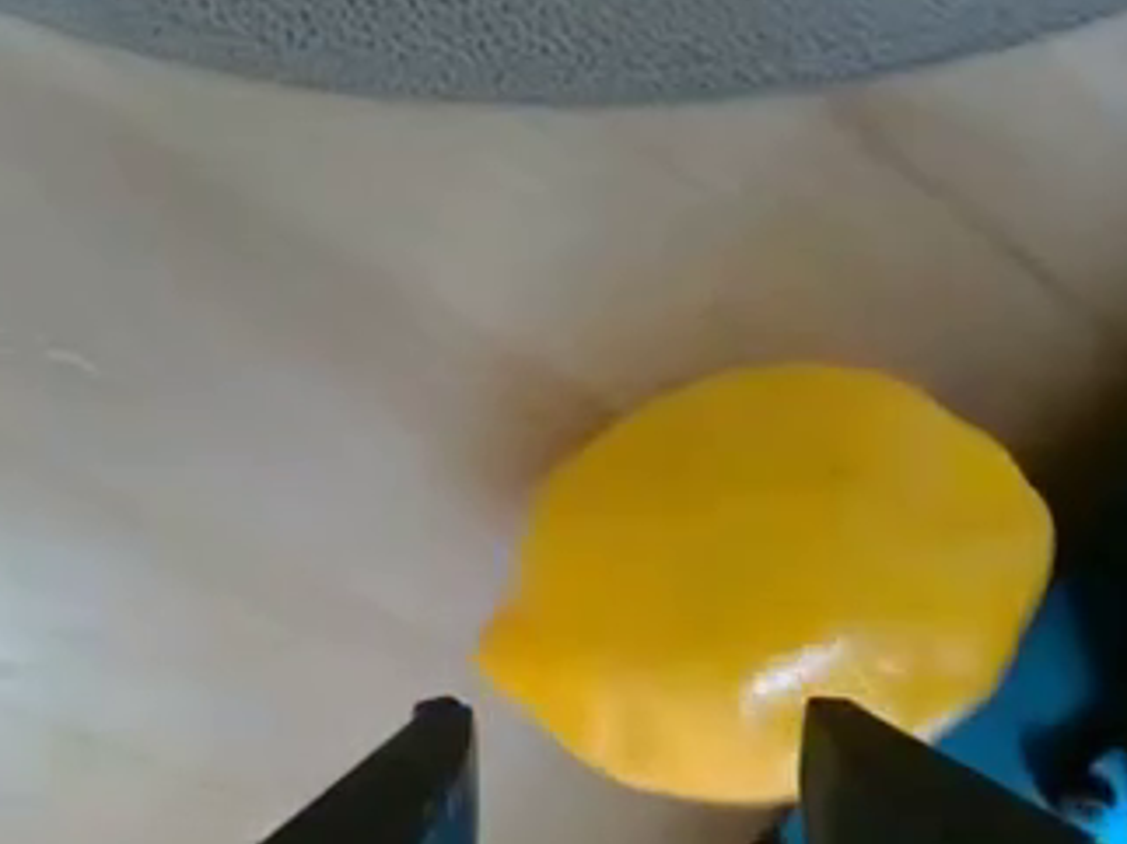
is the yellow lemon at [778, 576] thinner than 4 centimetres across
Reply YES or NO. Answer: NO
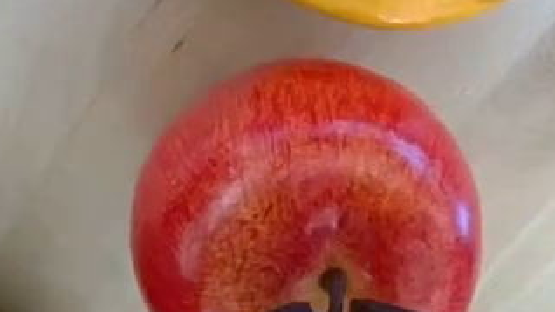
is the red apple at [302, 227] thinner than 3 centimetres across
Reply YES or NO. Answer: NO
